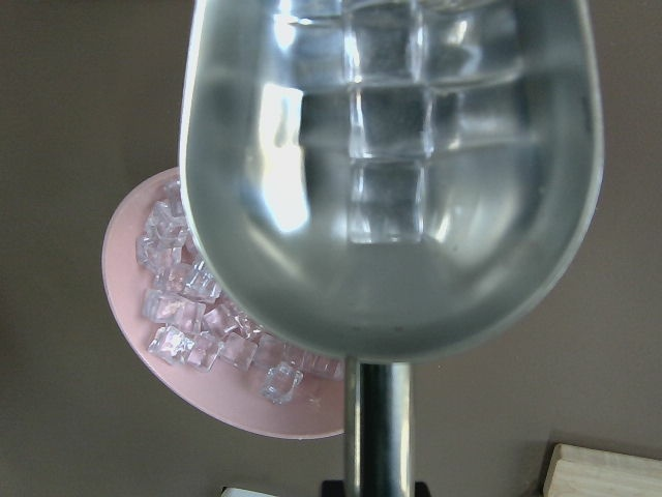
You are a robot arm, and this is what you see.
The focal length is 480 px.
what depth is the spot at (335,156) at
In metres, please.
0.126 m

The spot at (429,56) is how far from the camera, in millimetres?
125 mm

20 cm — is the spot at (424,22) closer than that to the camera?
yes

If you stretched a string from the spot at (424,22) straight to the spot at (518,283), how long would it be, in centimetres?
6.9 cm

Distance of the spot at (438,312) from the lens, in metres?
0.110 m

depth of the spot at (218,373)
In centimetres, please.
35.3 cm

